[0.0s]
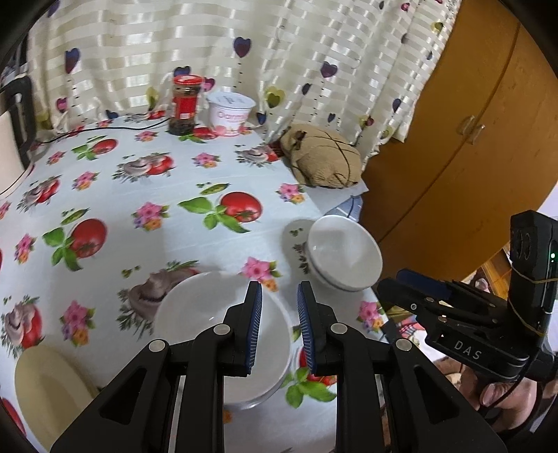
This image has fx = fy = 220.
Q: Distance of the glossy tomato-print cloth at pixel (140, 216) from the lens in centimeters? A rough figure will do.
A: 26
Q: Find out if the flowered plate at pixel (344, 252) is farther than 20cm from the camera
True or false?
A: true
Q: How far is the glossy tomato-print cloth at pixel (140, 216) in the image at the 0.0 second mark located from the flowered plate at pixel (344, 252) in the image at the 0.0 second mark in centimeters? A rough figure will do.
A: 30
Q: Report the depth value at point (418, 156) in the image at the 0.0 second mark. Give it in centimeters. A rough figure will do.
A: 71
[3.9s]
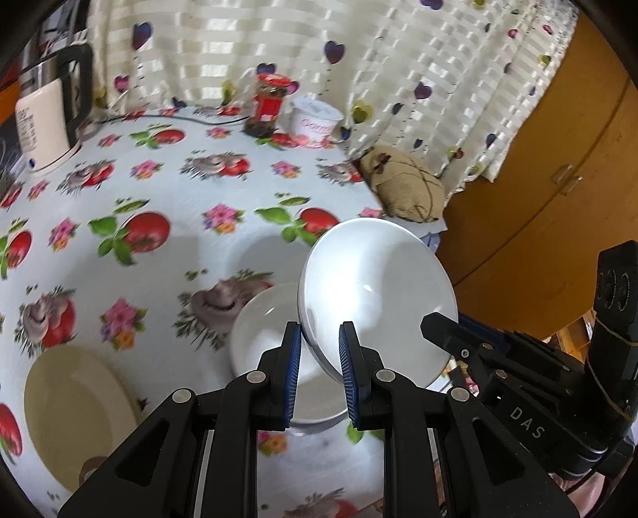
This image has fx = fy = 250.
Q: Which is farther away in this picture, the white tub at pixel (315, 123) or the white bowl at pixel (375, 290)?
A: white tub
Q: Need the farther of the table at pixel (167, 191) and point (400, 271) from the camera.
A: table at pixel (167, 191)
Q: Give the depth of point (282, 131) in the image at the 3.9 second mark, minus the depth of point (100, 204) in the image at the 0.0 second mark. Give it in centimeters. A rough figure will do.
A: 25
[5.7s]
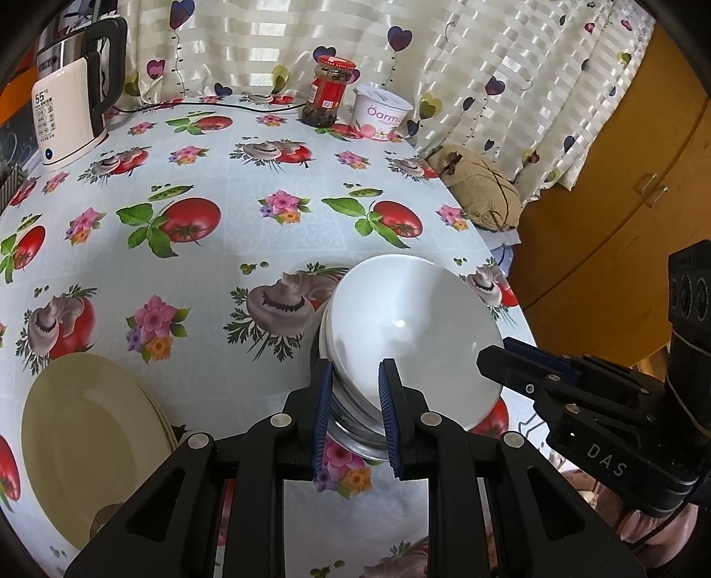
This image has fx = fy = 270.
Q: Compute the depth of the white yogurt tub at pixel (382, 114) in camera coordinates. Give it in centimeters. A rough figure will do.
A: 40
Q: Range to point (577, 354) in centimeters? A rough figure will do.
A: 73
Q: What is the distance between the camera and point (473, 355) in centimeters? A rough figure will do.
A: 16
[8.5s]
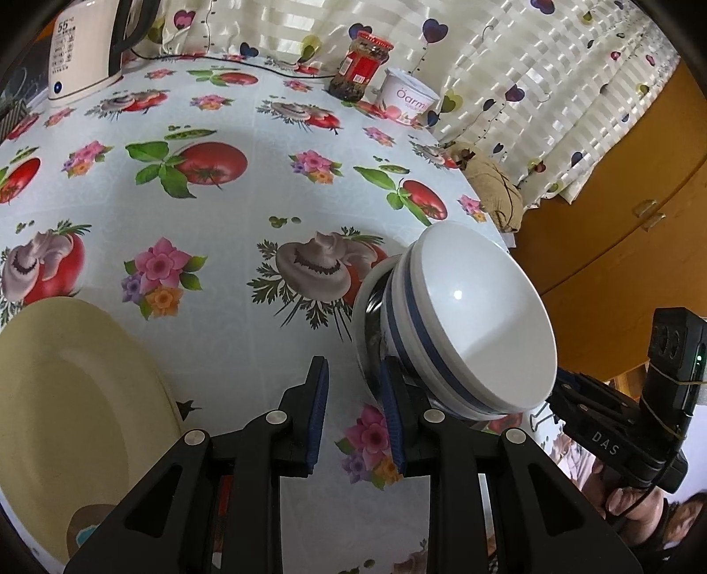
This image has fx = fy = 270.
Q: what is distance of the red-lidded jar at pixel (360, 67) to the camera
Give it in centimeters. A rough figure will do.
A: 32
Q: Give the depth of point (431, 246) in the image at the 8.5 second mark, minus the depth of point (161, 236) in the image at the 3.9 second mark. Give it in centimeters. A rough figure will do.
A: -12
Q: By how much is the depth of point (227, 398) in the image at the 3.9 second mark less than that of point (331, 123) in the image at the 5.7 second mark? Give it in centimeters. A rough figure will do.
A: 36
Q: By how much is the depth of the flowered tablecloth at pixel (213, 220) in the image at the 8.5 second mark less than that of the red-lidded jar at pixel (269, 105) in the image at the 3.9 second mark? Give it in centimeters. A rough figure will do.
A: 21
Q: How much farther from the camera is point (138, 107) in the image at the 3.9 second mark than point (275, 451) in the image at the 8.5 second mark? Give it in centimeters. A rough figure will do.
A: 30
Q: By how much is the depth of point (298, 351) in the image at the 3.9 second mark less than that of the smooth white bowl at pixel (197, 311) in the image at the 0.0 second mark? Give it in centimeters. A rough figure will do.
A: 7
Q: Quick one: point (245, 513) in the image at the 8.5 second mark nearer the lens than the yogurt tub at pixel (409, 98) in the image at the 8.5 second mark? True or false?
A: true
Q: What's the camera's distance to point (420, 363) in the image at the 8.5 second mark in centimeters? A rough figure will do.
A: 11
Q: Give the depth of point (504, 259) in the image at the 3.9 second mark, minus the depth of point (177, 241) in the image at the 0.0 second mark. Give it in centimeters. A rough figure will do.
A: 48
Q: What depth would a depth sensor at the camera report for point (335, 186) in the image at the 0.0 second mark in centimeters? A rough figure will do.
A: 66
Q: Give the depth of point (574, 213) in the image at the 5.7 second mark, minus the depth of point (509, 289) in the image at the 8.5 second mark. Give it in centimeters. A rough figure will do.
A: 51
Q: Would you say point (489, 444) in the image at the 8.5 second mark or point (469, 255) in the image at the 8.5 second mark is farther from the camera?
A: point (469, 255) in the image at the 8.5 second mark
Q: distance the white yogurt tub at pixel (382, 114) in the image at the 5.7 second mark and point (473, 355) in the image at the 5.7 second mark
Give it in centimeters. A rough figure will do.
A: 44
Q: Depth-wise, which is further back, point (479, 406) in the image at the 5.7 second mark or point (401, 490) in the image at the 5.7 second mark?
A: point (401, 490) in the image at the 5.7 second mark
